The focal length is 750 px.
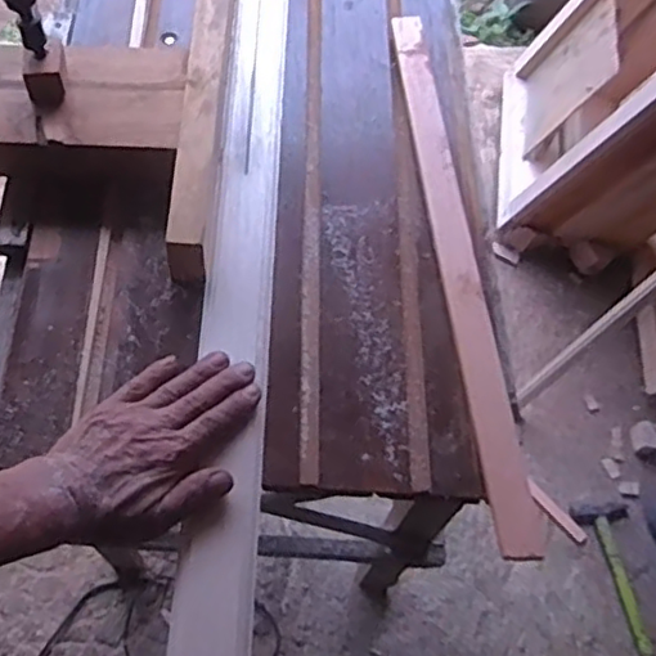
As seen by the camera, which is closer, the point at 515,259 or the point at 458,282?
the point at 458,282

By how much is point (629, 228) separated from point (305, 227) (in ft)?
3.358

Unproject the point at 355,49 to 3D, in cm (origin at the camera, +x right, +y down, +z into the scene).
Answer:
(2.2, -27.8, 75.4)

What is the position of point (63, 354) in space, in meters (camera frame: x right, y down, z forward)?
(-0.217, 0.021, 0.587)

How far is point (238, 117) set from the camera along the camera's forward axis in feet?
2.258

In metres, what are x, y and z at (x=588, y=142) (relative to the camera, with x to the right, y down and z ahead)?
(0.430, -0.326, 1.409)

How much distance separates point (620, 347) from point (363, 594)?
651mm

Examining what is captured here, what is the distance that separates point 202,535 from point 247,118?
1.239 ft

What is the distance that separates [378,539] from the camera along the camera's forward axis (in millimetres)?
941

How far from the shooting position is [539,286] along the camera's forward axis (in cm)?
159.6

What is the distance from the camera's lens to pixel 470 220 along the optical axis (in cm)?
67.5

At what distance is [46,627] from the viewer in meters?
1.229

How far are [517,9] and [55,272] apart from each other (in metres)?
1.697

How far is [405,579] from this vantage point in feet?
4.392

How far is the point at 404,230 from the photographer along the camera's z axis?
66.6cm

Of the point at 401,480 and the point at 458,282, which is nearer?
the point at 401,480

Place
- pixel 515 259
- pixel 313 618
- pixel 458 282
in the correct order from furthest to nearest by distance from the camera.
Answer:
pixel 515 259 → pixel 313 618 → pixel 458 282

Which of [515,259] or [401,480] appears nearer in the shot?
[401,480]

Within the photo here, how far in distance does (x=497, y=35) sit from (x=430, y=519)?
1457 mm

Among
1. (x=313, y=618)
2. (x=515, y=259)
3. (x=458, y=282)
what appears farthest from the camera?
(x=515, y=259)

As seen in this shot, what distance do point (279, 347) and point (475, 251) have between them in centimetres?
18.3

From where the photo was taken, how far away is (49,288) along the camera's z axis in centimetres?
61.0

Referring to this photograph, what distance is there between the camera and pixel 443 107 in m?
0.720
